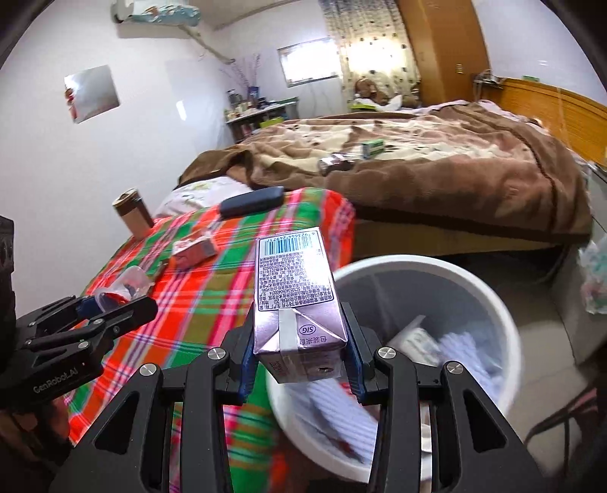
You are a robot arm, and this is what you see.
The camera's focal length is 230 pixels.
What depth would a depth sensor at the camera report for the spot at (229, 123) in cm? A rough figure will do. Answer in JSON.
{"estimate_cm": 221}
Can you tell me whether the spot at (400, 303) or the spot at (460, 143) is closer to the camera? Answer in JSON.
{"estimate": "spot at (400, 303)"}
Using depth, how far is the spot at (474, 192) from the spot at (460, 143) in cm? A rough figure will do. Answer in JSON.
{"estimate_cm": 47}
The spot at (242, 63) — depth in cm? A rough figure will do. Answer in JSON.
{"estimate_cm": 206}
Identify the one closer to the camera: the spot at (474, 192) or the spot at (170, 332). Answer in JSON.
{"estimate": "spot at (170, 332)"}
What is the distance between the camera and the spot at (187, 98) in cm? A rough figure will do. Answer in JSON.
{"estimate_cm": 163}
